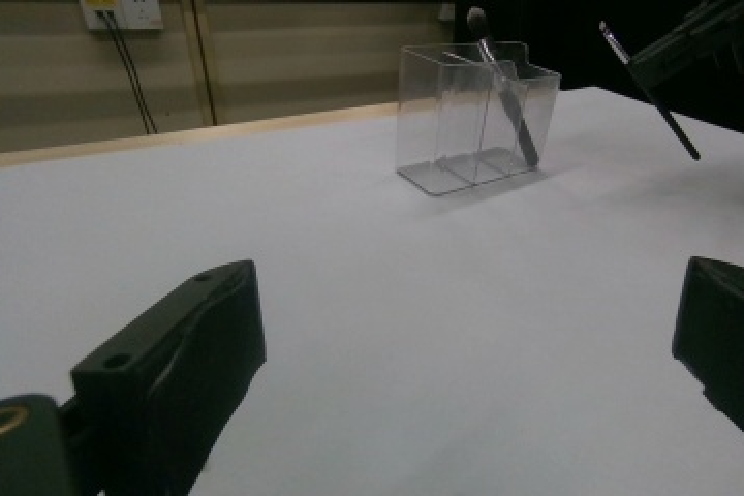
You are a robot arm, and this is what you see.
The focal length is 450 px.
Measured side to side, is the organizer larger than 20 cm?
[A] Yes
[B] No
B
what depth is the organizer at
[A] 16.6 cm
[B] 65.1 cm
[C] 32.9 cm
[D] 8.4 cm
C
